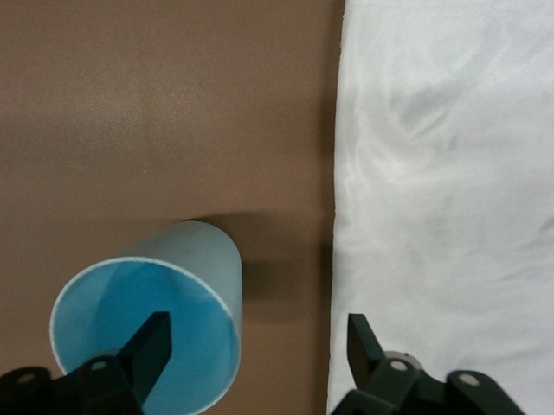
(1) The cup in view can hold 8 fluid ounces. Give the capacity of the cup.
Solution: 8 fluid ounces
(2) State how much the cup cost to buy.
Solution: I can't tell the cup's price from the photo.
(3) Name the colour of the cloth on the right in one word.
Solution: White
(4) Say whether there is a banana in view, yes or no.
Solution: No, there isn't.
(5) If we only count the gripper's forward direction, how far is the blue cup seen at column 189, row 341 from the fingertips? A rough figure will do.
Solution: 18 millimetres
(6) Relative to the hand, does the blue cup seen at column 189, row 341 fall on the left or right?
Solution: Left
